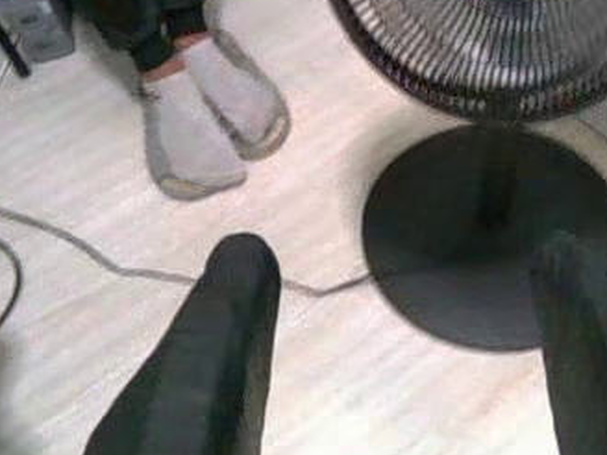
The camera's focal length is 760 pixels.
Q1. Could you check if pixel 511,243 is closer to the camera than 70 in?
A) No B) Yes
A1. B

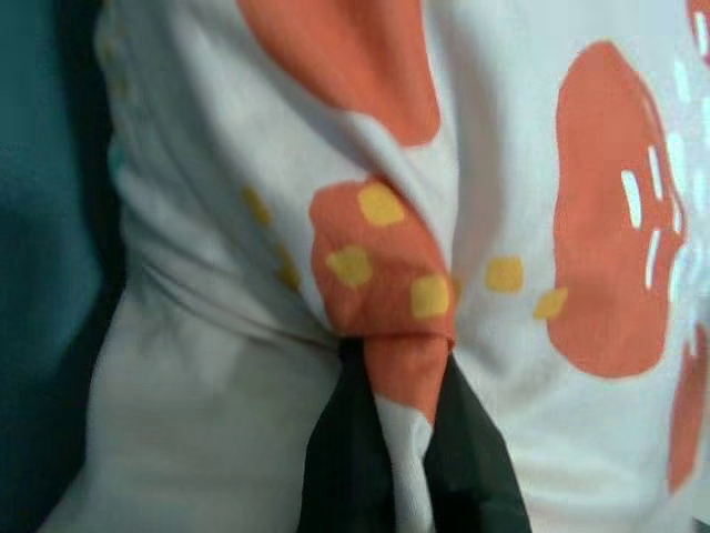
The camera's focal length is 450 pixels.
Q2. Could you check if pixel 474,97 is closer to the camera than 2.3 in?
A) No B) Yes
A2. A

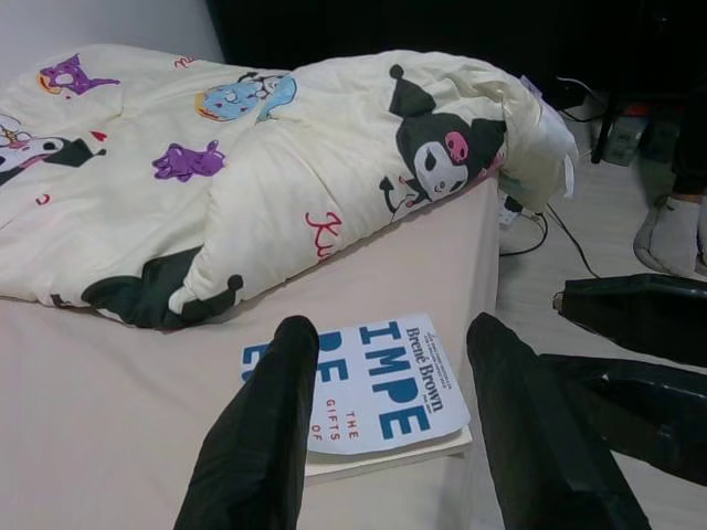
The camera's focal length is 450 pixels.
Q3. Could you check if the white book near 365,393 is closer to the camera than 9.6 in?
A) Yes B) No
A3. B

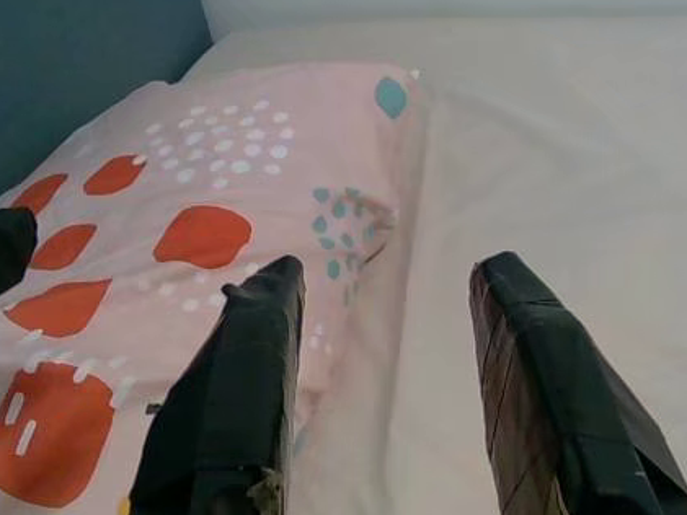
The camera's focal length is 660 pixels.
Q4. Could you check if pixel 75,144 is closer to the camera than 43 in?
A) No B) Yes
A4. B

